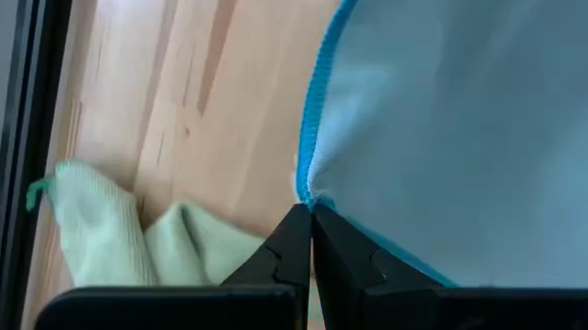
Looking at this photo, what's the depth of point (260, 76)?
0.22 m

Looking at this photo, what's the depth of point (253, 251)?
0.22 m

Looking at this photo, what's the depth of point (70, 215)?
0.27 m

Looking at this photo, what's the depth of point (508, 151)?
0.18 m

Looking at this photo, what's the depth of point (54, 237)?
0.29 m

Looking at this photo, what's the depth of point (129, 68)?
0.25 m

